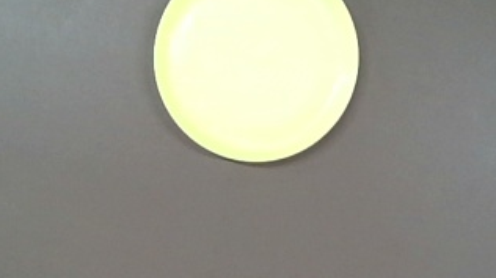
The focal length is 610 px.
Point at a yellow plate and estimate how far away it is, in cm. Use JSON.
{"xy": [256, 57], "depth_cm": 55.8}
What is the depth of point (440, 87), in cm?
56.3
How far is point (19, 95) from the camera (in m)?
0.574
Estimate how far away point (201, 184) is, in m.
0.579
